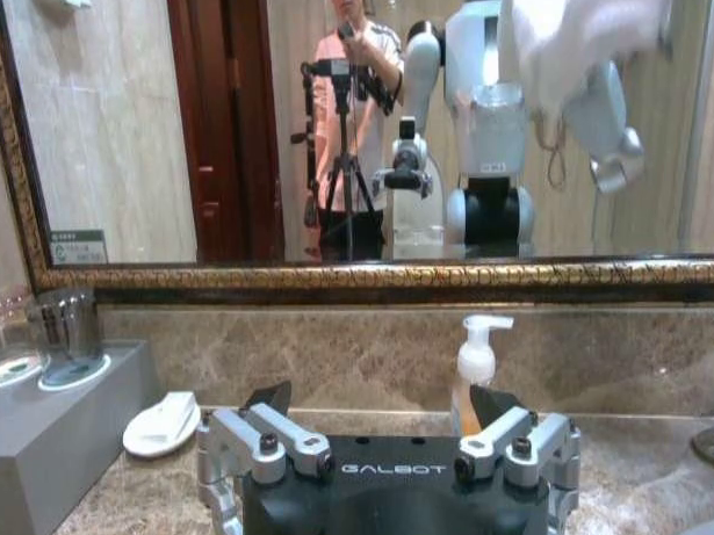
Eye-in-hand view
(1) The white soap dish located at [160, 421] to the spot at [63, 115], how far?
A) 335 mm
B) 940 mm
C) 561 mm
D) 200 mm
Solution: C
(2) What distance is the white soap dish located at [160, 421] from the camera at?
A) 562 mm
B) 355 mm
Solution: A
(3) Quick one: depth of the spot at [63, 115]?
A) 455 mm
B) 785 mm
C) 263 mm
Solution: B
